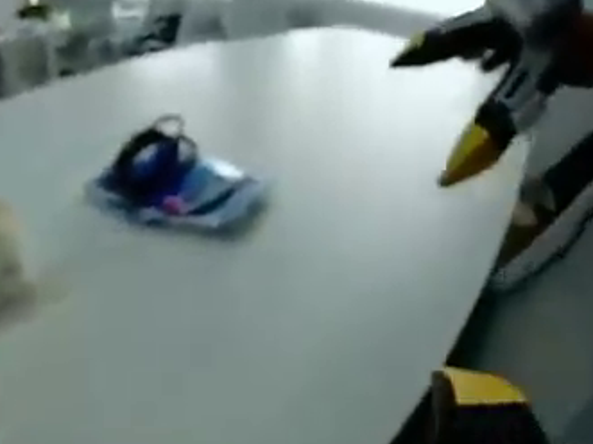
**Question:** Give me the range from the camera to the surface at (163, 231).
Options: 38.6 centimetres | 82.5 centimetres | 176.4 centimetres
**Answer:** 38.6 centimetres

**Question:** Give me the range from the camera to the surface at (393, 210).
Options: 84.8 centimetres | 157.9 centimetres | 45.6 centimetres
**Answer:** 45.6 centimetres

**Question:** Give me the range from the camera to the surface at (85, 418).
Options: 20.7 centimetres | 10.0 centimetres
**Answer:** 20.7 centimetres

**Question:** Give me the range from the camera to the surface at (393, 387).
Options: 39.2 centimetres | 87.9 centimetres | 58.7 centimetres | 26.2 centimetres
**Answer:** 26.2 centimetres

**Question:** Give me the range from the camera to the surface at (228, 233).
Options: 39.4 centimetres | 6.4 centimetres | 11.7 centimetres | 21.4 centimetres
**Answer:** 39.4 centimetres

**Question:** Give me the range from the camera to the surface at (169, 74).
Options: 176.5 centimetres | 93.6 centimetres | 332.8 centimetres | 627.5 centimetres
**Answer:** 93.6 centimetres

